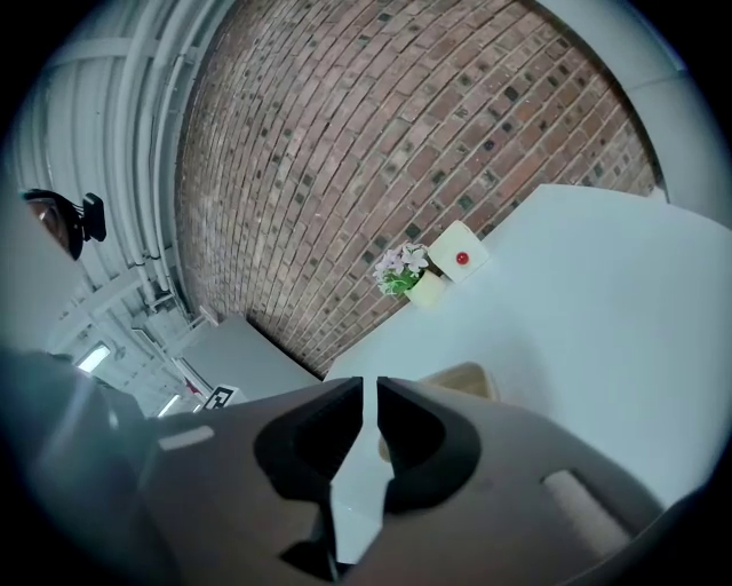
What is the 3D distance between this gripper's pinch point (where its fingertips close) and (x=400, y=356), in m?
0.336

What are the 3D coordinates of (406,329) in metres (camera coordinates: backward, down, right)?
(-0.488, 0.104, 0.112)

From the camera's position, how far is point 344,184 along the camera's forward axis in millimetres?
494

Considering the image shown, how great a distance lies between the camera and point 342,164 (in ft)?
1.511

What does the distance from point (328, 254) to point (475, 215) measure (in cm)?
51.2

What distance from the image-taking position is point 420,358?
342 mm

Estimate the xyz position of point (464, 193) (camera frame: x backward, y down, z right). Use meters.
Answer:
(-0.403, -0.273, 0.267)

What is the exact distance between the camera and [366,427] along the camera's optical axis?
31.2cm

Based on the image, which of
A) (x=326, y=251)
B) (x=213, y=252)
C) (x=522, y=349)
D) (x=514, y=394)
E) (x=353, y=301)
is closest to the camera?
(x=514, y=394)

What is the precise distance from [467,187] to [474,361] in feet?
1.441

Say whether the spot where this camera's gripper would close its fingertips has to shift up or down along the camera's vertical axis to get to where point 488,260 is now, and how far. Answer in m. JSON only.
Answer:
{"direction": "up", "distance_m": 0.127}

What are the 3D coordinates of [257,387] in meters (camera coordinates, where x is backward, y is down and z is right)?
(-0.840, 0.552, -0.641)

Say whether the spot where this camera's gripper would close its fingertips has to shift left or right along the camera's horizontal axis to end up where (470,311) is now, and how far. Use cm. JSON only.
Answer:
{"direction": "right", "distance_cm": 20.3}

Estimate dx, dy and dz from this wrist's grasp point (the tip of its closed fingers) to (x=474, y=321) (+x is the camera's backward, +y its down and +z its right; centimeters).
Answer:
(-17.1, -0.3, 19.6)

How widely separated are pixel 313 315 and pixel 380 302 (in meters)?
0.377

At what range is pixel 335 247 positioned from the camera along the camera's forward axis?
0.622 metres

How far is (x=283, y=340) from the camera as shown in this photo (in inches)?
43.86

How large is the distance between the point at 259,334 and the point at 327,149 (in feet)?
3.666

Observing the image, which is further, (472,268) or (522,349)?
(472,268)

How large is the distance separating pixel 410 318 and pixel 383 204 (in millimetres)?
360

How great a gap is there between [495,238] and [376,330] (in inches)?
21.08

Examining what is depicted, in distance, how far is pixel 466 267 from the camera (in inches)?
14.29

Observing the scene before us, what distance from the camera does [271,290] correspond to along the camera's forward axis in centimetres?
87.3

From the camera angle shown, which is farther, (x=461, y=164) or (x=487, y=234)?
(x=487, y=234)

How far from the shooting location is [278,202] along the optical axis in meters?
0.592

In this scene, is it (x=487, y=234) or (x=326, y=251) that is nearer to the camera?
(x=487, y=234)

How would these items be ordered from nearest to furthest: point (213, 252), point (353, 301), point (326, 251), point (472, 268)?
point (472, 268) < point (326, 251) < point (353, 301) < point (213, 252)
